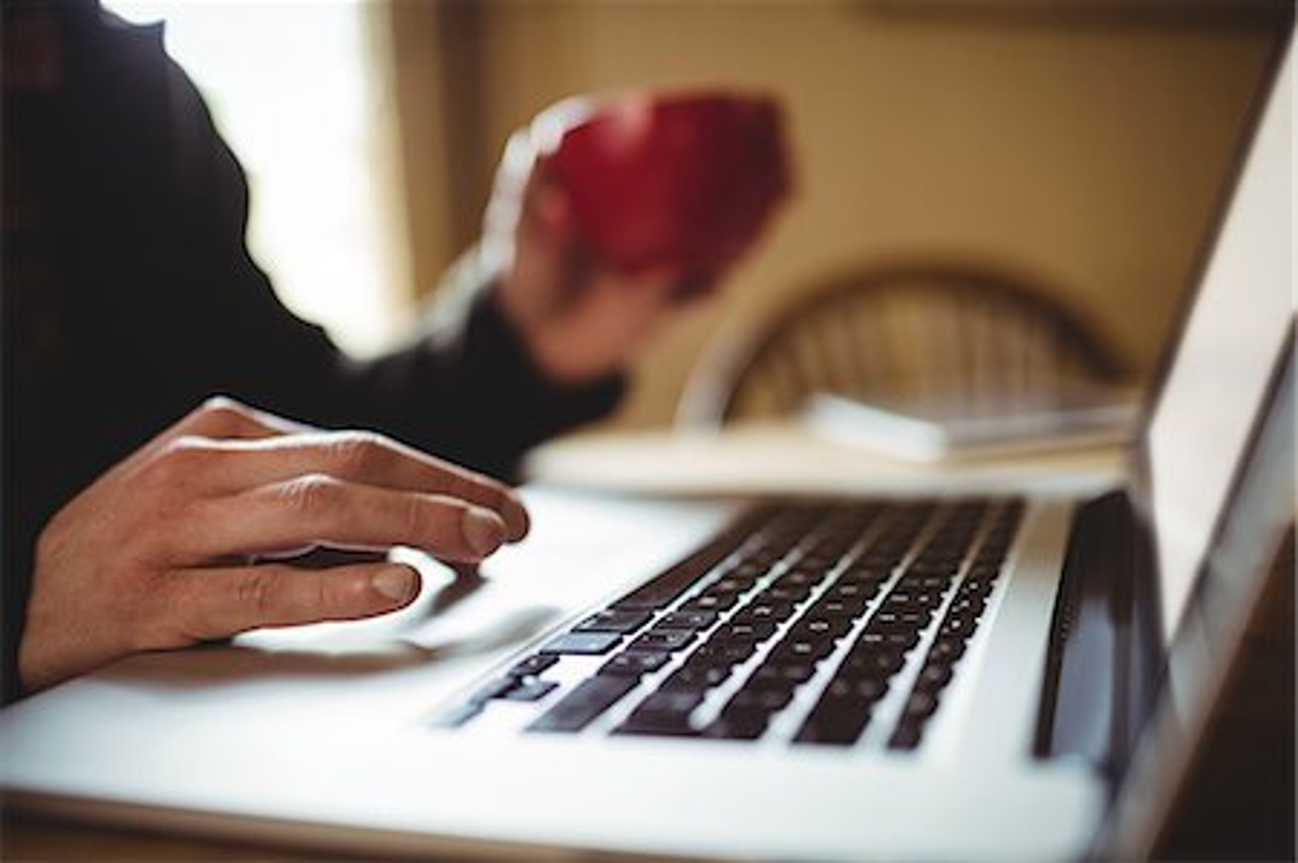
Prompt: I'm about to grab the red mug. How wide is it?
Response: 3.9 inches

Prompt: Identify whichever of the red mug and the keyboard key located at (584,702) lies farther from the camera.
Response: the red mug

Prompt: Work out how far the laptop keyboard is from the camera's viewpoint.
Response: 21.9 inches

